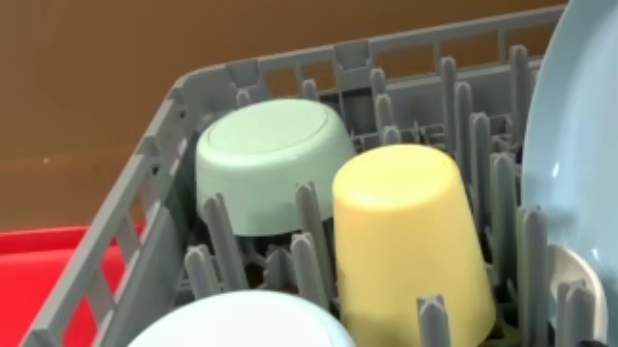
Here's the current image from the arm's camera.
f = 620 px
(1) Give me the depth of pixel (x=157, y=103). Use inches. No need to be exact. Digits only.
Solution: 25
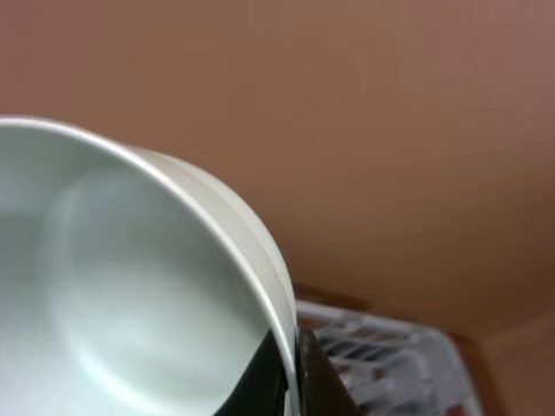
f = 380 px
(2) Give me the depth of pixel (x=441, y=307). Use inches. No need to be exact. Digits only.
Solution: 20
